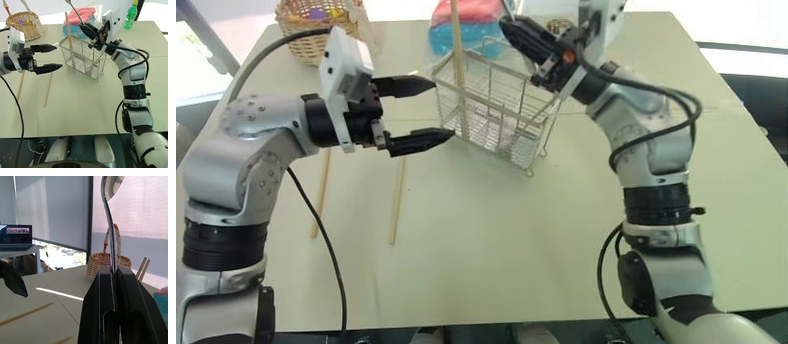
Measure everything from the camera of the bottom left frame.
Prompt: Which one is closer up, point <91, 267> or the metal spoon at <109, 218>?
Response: the metal spoon at <109, 218>

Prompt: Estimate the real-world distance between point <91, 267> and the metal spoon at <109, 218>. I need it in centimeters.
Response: approx. 47 cm

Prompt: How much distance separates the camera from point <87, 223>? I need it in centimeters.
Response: approx. 113 cm

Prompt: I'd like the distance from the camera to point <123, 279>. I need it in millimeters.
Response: approx. 71 mm

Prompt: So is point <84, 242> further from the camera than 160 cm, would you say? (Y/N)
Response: N

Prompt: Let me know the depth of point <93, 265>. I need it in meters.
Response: approx. 0.56 m

